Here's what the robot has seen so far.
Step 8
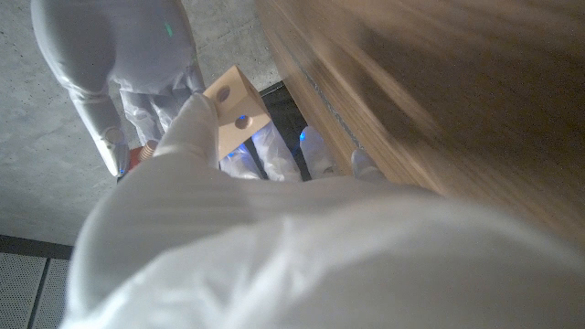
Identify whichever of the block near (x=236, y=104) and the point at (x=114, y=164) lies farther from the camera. The point at (x=114, y=164)
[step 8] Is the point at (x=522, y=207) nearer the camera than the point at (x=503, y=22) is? No
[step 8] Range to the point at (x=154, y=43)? About 182 mm
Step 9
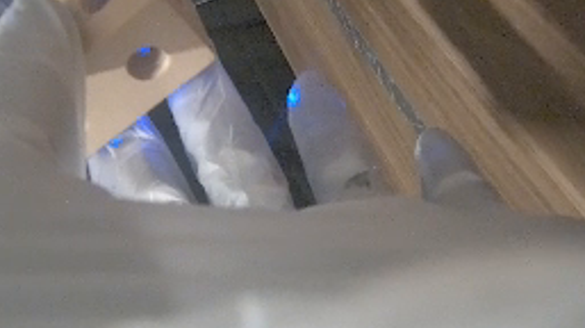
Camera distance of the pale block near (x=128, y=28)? About 120 mm
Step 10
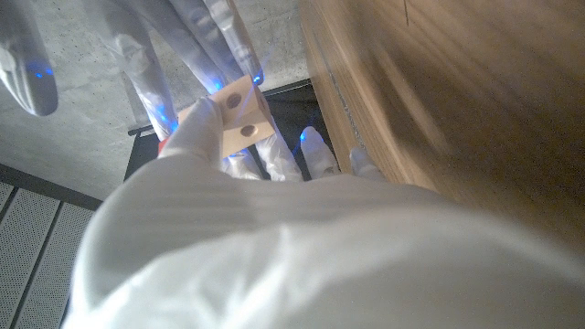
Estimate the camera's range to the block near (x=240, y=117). About 129 mm
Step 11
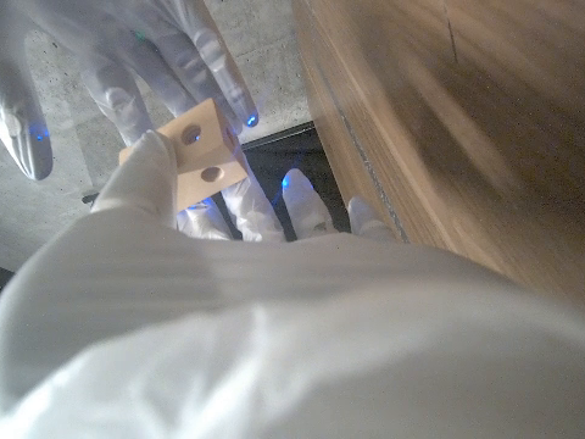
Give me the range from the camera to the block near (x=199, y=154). About 128 mm
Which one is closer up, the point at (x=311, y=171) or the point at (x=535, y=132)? The point at (x=535, y=132)
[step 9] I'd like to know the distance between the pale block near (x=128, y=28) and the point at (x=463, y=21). About 140 mm
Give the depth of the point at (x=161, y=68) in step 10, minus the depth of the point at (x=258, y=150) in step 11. -711 mm
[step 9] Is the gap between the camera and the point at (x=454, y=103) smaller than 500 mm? Yes
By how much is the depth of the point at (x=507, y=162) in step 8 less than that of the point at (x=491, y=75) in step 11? 40 mm
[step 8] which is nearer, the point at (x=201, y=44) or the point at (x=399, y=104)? The point at (x=399, y=104)
